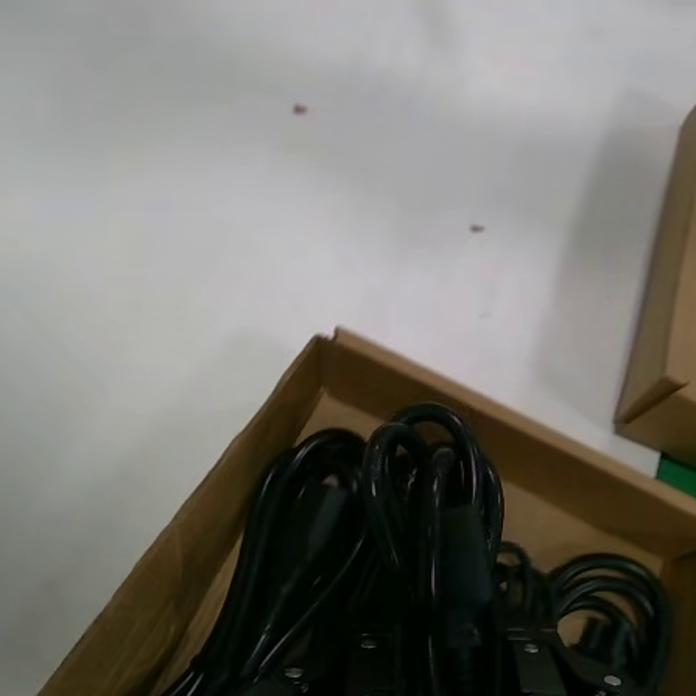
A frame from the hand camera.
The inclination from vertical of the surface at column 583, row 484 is 5°.
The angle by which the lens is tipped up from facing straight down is 28°.
